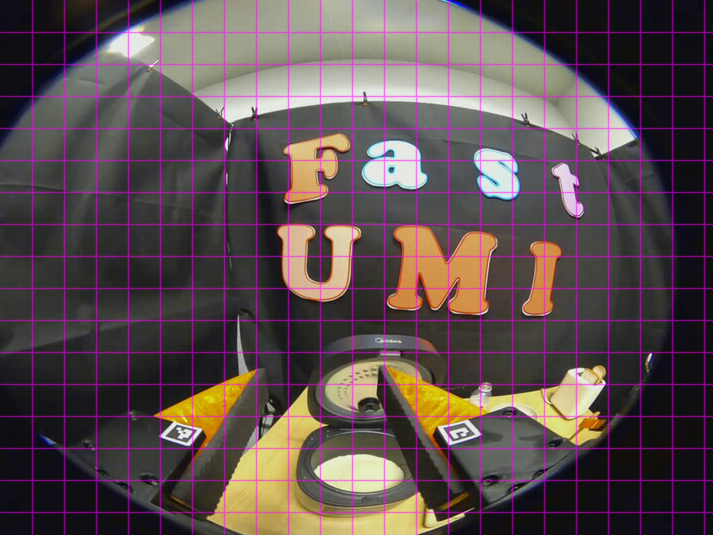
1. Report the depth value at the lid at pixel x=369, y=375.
35.2 cm
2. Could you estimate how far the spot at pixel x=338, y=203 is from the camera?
82.7 cm
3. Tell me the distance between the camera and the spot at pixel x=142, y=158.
42.0 cm
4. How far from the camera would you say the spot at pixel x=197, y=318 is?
67.5 cm
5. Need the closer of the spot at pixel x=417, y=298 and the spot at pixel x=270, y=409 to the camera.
the spot at pixel x=417, y=298
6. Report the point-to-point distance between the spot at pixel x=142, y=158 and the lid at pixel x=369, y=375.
88.1 cm
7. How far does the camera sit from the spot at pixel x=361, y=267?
81.5 cm
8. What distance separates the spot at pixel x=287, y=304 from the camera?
92.6 cm
